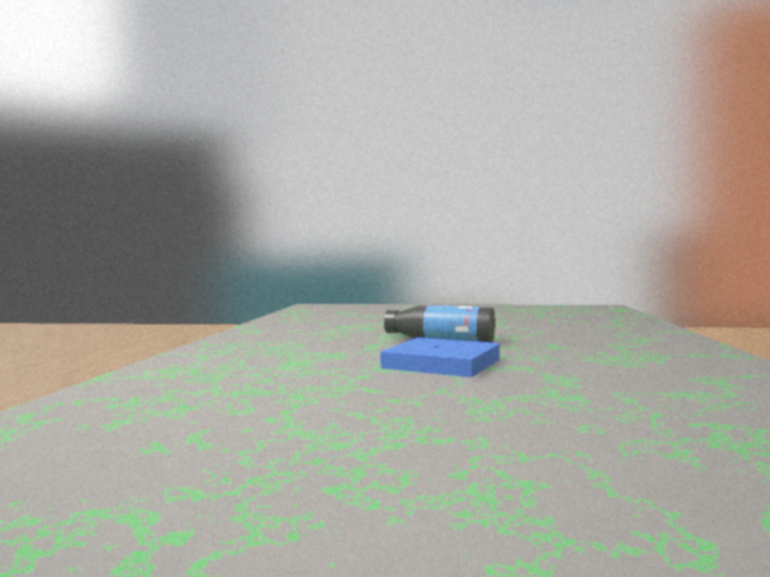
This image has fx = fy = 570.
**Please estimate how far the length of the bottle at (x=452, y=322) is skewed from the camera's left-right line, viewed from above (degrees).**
Roughly 21 degrees.

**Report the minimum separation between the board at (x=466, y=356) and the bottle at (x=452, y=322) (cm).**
Roughly 6.2 cm.

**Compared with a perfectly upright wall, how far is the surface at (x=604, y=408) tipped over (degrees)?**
Roughly 90 degrees.

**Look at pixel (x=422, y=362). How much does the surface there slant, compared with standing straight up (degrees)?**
Roughly 1 degree.

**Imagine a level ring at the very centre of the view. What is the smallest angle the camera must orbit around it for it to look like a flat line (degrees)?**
Roughly 4 degrees.

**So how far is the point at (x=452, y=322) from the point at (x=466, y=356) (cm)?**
Roughly 15.7 cm.

